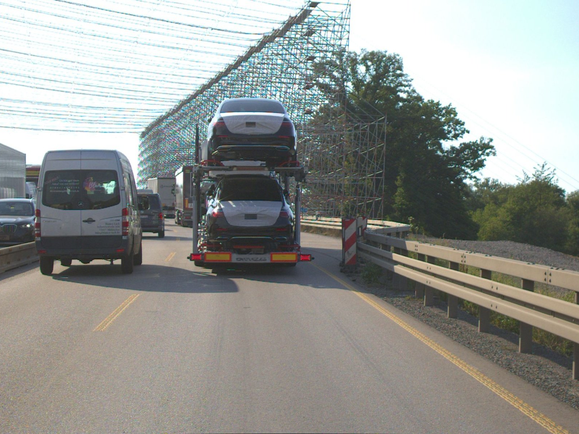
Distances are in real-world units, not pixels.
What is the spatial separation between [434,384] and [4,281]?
14.8 metres

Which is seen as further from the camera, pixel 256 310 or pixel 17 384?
pixel 256 310

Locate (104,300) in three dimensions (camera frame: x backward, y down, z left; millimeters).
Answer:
(-19445, 1301, 2899)

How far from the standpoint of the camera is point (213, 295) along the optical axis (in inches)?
809

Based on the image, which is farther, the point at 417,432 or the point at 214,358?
the point at 214,358

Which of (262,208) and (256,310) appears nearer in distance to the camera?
(256,310)

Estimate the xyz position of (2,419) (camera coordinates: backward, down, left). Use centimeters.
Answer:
(-871, 142, 202)

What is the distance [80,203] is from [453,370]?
14.9 m

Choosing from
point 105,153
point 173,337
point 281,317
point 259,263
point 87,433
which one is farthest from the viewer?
point 259,263

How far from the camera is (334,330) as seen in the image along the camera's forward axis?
1506 centimetres

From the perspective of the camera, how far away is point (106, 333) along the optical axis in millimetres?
14424

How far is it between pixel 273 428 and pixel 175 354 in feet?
13.7

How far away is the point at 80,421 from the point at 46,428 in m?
0.34

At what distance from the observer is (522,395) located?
10.1m

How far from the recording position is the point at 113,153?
25.1 metres

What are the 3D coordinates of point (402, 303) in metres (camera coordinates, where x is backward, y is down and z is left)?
(-19.43, 1.34, -1.77)

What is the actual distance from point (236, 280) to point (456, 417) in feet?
52.0

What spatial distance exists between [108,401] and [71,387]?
776 millimetres

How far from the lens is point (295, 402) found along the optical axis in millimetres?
9594

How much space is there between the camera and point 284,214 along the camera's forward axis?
82.9ft

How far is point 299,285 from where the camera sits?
76.3ft

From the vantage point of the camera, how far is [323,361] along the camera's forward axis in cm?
1198

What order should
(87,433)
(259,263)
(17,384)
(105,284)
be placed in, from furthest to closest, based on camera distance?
(259,263) > (105,284) > (17,384) > (87,433)
